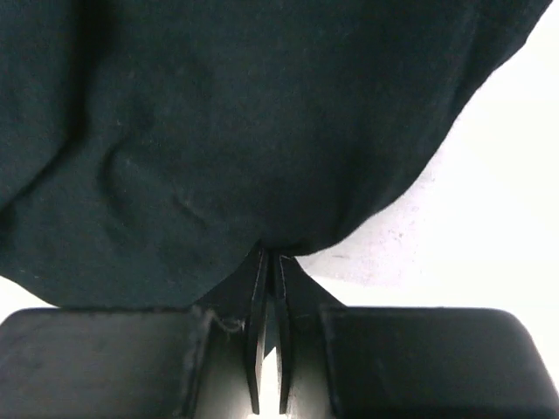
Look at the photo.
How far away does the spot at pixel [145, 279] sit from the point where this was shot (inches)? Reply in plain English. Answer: The range from the camera to the spot at pixel [145, 279] is 6.5 inches.
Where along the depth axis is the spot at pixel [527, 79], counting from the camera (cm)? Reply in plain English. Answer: The spot at pixel [527, 79] has a depth from the camera of 10.4 centimeters.
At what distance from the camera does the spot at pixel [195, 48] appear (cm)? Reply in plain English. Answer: From where the picture was taken, the spot at pixel [195, 48] is about 11.6 centimeters away.
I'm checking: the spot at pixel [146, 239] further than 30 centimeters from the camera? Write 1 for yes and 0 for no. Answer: 0
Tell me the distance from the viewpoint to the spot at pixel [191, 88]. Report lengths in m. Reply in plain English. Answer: From the lens, the spot at pixel [191, 88] is about 0.125 meters away.
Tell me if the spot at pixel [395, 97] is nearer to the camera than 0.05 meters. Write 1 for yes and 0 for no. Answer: 0
